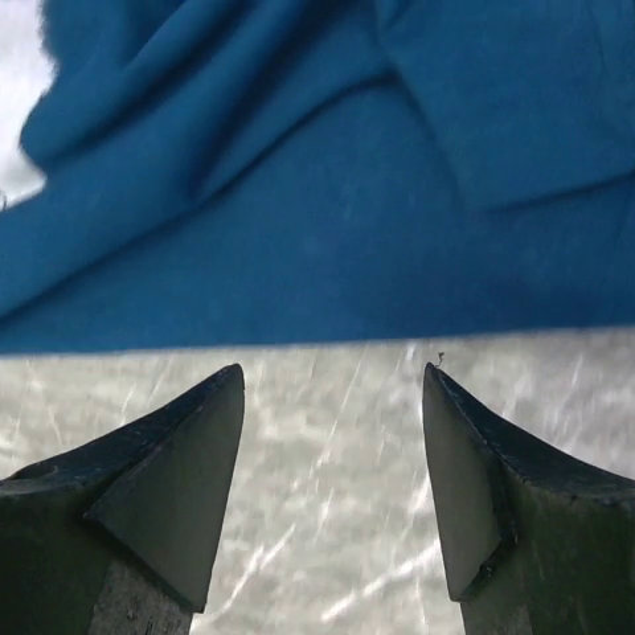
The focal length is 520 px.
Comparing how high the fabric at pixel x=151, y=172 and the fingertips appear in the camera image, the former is higher.
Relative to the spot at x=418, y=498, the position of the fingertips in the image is higher.
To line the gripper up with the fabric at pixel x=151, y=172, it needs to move 6.3cm left.
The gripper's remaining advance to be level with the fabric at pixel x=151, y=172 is 6.9cm.
